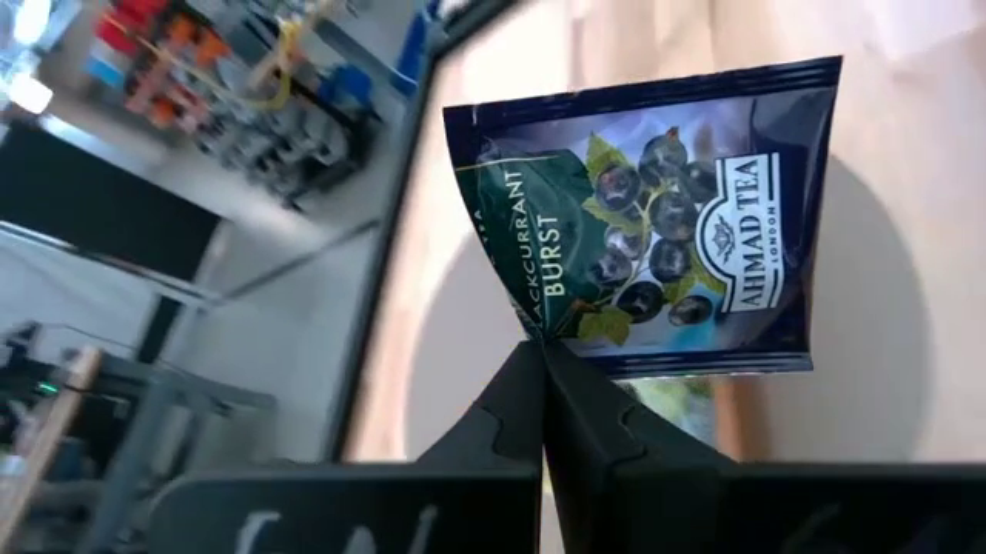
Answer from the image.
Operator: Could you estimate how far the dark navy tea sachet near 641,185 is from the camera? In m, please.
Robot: about 0.099 meters
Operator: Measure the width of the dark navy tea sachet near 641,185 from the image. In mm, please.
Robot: about 66 millimeters
